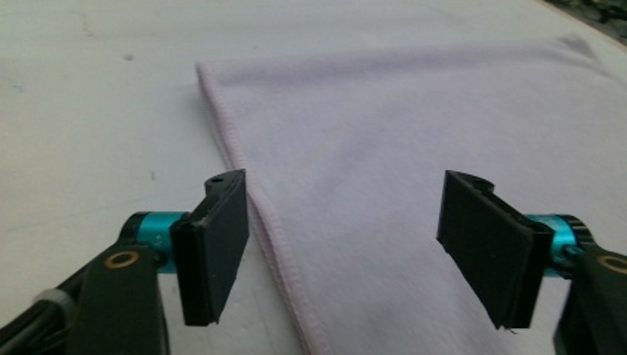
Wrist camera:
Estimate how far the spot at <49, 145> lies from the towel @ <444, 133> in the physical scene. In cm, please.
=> Going straight from the towel @ <444, 133> to the spot at <49, 145> covers 22 cm.
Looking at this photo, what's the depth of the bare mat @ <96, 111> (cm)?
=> The bare mat @ <96, 111> sits 17 cm from the camera.
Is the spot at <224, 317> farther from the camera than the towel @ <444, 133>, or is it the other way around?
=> Of the spot at <224, 317> and the towel @ <444, 133>, the camera is farther from the towel @ <444, 133>.
